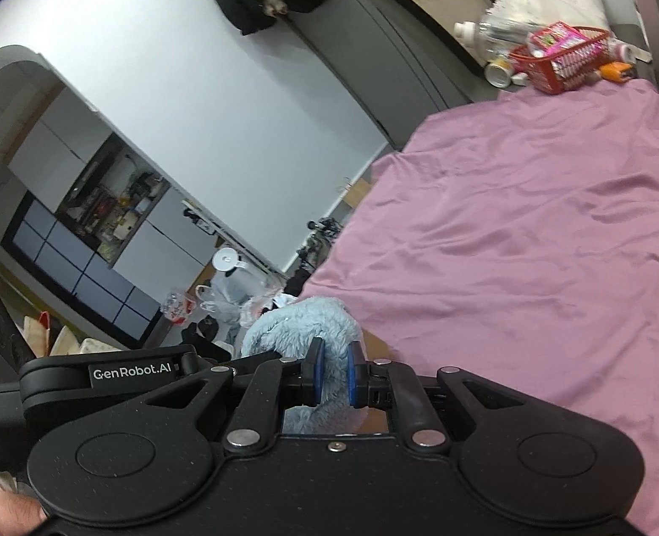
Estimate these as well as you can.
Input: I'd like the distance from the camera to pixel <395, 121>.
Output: 148.2 cm
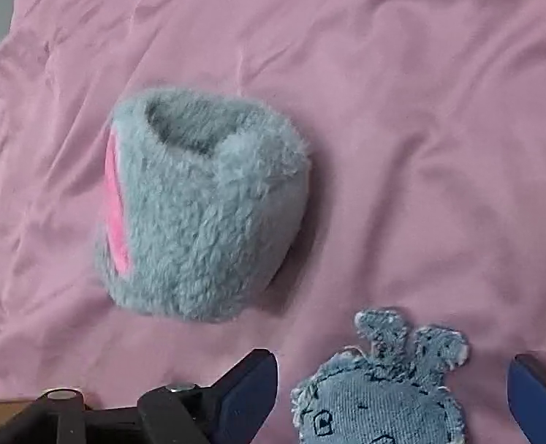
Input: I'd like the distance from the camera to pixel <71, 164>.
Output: 36.2 cm
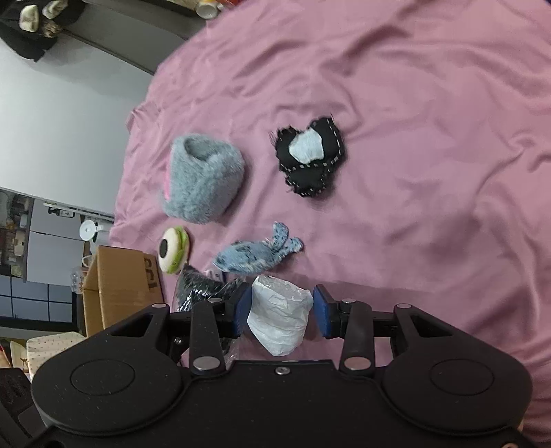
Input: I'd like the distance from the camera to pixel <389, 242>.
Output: 16.0 cm
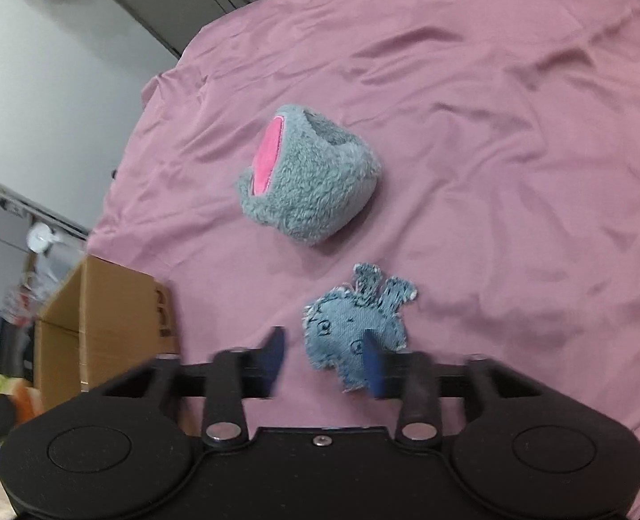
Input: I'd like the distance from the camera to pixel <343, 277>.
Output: 21.0 cm
